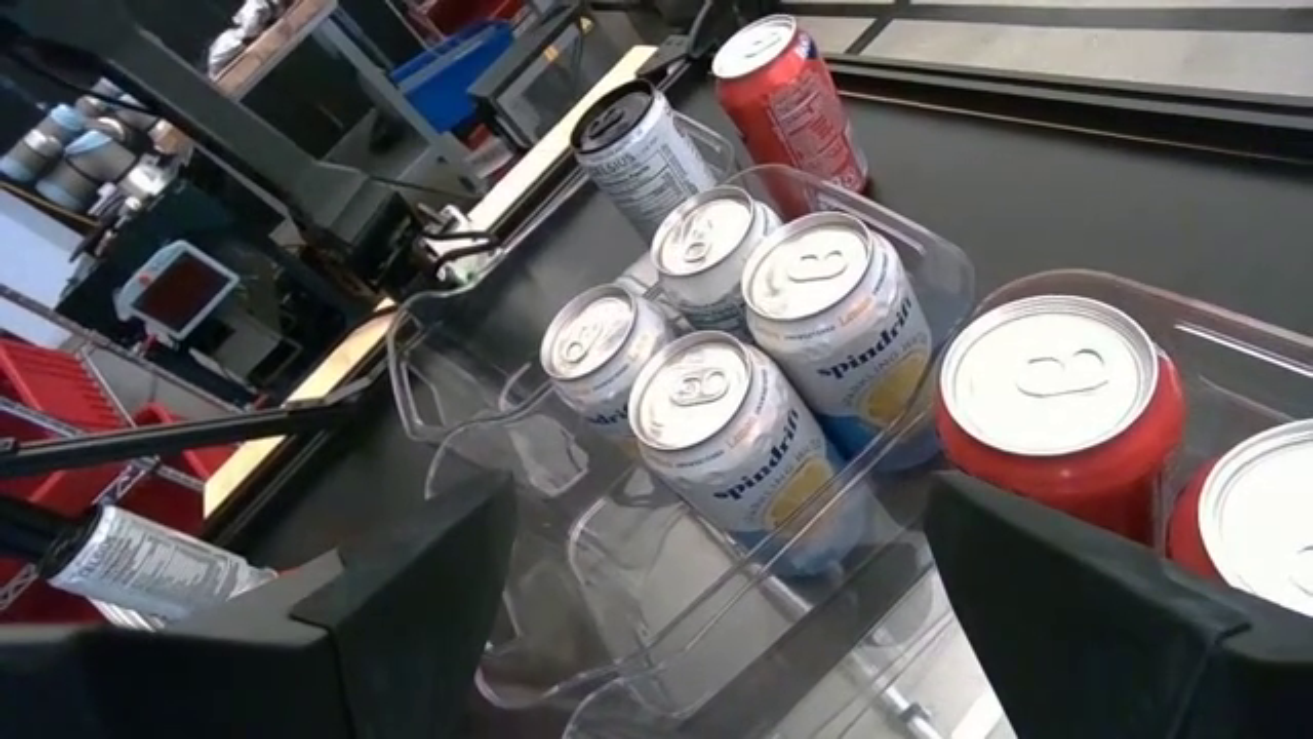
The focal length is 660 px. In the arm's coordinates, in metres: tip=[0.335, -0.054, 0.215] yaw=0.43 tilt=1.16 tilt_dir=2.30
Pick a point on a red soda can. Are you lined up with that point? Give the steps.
Red soda can: pixel (1242, 516)
Going straight down, the gripper lands at: (1014, 737)
Gap right in the picture ≈ 0.078 m
Gap up in the picture ≈ 0.014 m
Picture right, in the arm's axes = (cos(yaw), sin(yaw)) = (cos(0.43), sin(0.43)) = (0.909, 0.417)
Picture up, in the arm's axes = (-sin(yaw), cos(yaw)) = (-0.417, 0.909)
Move = gap right · picture right + gap up · picture up = 0.078 · (0.909, 0.417) + 0.014 · (-0.417, 0.909) = (0.065, 0.045) m
Goal = tip + move = (0.335, -0.054) + (0.065, 0.045) = (0.400, -0.009) m
Length of the move = √(0.065² + 0.045²) = 0.079 m
Lined up (within 0.02 m)? 0.079 ≥ 0.02, so no
